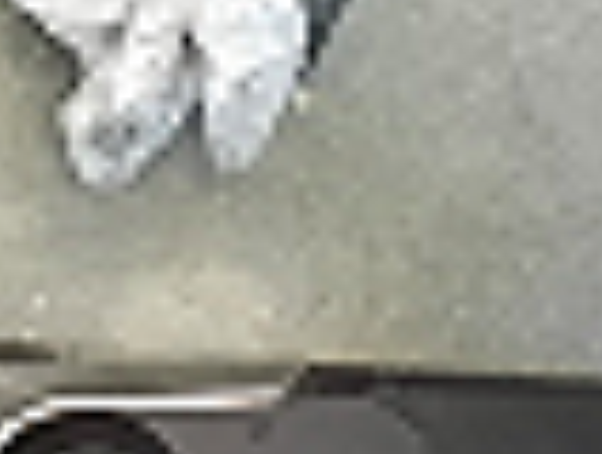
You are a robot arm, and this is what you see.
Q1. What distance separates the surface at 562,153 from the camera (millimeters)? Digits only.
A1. 963

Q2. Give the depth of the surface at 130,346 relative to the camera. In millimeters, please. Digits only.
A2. 772

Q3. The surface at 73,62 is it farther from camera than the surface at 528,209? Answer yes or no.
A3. no

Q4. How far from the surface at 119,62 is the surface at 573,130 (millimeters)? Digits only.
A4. 504

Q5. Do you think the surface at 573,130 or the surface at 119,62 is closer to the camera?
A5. surface at 119,62

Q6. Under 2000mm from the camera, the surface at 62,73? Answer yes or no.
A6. yes

